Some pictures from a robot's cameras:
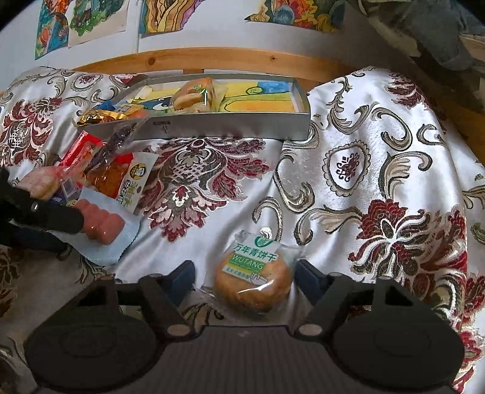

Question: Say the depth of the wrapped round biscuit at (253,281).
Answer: 0.120 meters

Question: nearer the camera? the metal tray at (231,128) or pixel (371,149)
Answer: pixel (371,149)

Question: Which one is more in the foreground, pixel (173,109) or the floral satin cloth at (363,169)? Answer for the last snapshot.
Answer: the floral satin cloth at (363,169)

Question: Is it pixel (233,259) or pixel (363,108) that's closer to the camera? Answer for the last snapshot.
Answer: pixel (233,259)

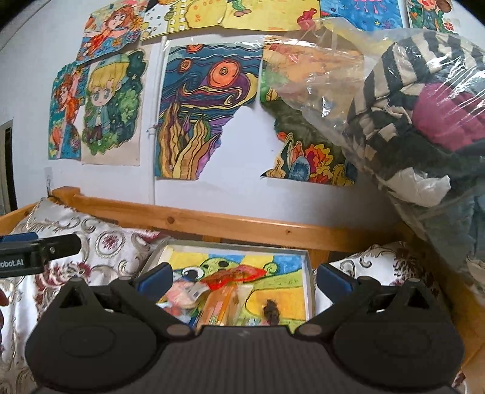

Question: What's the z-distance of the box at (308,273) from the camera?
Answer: 0.447 meters

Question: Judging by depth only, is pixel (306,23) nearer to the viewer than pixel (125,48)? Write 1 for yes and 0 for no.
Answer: 1

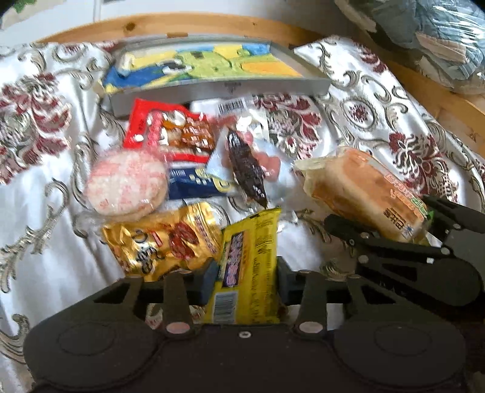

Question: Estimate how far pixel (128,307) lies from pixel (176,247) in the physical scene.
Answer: 0.111 meters

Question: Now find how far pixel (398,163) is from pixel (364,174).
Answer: 0.192 meters

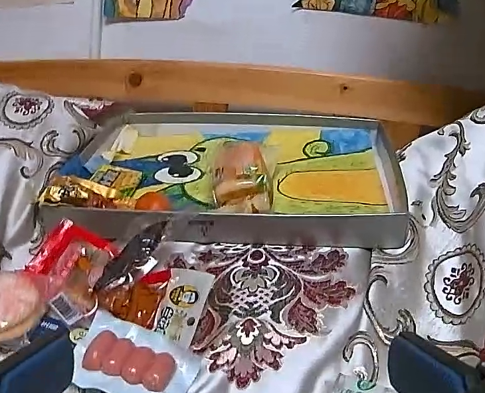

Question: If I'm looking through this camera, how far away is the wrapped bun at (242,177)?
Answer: 0.441 meters

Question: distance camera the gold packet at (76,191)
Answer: 0.469 meters

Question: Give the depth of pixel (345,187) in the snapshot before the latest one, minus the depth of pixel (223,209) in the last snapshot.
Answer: -0.265 meters

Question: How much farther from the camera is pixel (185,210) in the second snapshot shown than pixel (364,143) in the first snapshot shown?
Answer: 0.318 meters

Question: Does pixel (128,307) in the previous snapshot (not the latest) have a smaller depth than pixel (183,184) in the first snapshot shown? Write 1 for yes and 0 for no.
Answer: 1

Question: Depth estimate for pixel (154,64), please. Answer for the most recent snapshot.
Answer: 0.655 meters

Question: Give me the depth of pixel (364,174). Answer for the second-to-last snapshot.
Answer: 0.159 meters

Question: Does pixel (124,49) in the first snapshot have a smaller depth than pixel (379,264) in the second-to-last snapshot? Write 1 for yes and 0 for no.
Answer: 0

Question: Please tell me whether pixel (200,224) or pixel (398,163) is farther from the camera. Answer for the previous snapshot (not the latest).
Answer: pixel (398,163)

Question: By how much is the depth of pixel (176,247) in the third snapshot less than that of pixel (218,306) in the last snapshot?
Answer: 0.205 meters

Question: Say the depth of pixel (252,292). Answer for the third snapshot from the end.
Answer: 0.433 meters

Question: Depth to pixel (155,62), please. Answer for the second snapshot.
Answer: 0.488 meters

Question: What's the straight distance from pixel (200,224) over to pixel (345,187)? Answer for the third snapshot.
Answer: 0.127 meters

